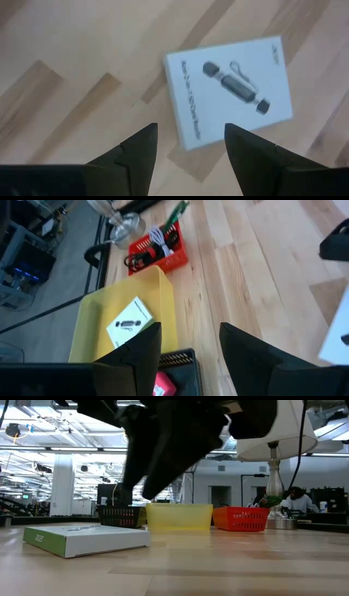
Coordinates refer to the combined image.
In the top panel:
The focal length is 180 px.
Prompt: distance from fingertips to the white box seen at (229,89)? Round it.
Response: About 7 cm from the white box seen at (229,89).

